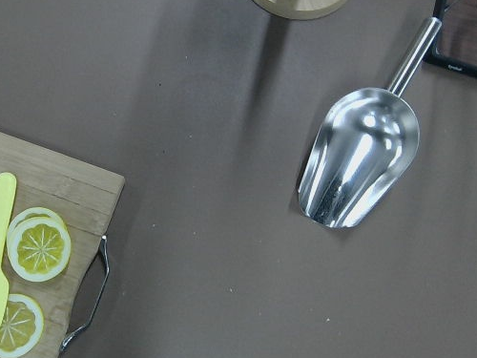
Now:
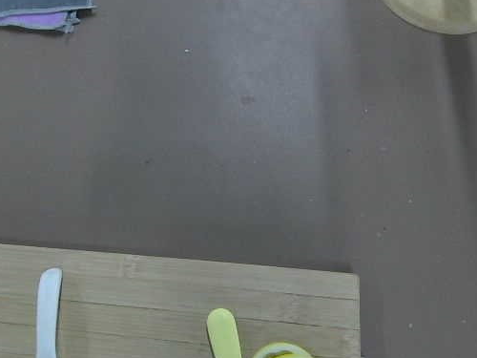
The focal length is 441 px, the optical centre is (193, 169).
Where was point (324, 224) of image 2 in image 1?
[119, 136]
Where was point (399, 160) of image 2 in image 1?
[195, 103]
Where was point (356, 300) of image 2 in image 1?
[114, 194]
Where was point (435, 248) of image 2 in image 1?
[195, 176]
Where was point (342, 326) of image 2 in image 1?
[97, 210]
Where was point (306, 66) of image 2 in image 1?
[153, 8]
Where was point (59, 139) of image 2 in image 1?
out of view
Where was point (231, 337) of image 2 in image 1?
[8, 194]
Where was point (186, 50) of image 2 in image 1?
out of view
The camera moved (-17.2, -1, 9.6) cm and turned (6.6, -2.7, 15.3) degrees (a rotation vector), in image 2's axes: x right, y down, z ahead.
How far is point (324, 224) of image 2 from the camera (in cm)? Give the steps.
Match in image 1: (119, 136)
Lens distortion: small
With the camera's turn undone = (119, 136) rotated by (-6.6, 2.7, -15.3) degrees = (141, 204)
Parallax in x = 141 - 324 = -183 px
Pixels from centre = 141 - 193 = -52 px
Depth = (focal length * move right - pixels from centre * move ahead) / parallax = (441 * (-17.2) - (-52) * 9.6) / (-183) = (-7585.2 - (-499.2)) / (-183) = -7086 / (-183) = 38.7 cm
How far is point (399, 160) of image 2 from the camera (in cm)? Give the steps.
Match in image 1: (195, 103)
Lens distortion: small
With the camera's turn undone = (195, 103) rotated by (-6.6, 2.7, -15.3) degrees = (205, 153)
Parallax in x = 205 - 399 = -194 px
Pixels from centre = 205 - 193 = 12 px
Depth = (focal length * move right - pixels from centre * move ahead) / parallax = (441 * (-17.2) - 12 * 9.6) / (-194) = (-7585.2 - 115.2) / (-194) = -7700.4 / (-194) = 39.7 cm
